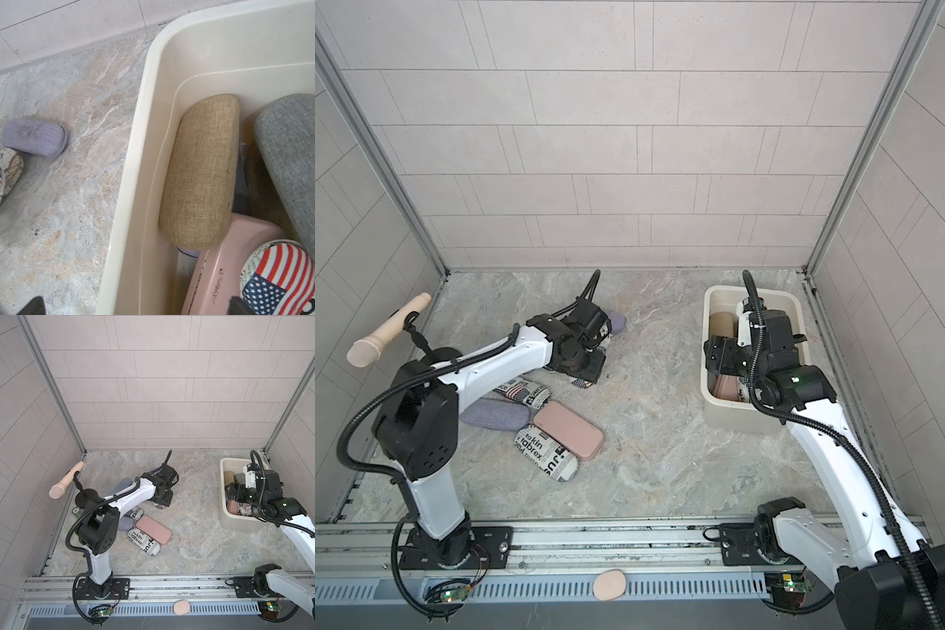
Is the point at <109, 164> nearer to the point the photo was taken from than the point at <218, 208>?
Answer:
Nope.
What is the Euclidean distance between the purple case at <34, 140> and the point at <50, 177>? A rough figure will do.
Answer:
Around 7 cm.
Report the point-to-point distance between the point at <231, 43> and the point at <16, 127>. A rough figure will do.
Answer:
Around 41 cm.
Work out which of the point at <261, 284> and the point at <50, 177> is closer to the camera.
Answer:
The point at <261, 284>.
